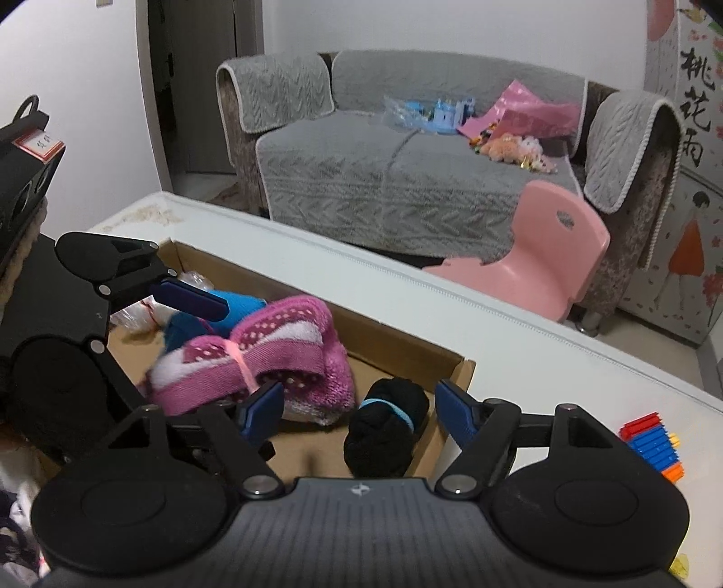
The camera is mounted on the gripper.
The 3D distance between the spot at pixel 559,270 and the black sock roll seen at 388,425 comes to 0.577 metres.
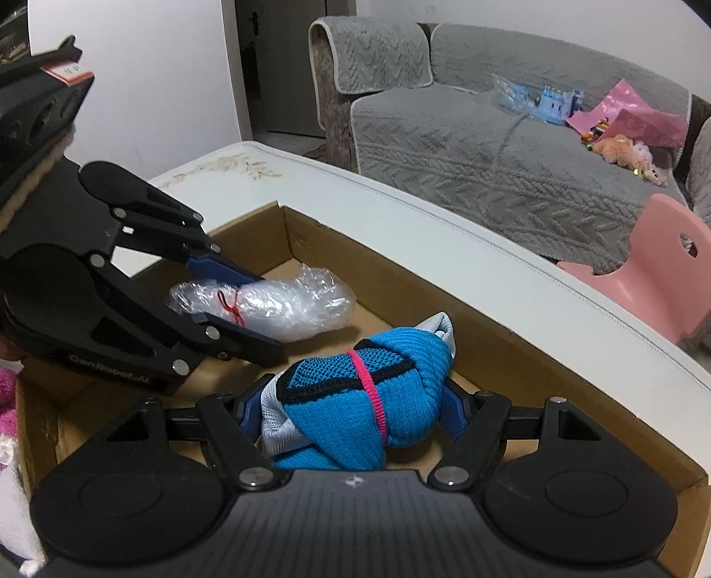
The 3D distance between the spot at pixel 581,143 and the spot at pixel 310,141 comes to 1.709 metres.
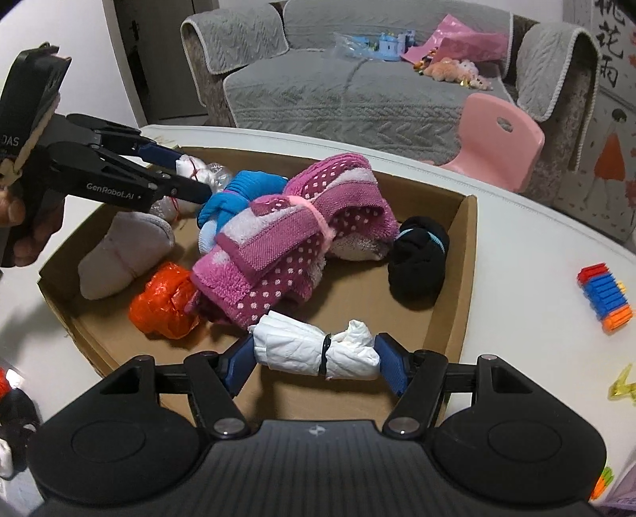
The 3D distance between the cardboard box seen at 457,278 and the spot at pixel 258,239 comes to 0.114 metres.
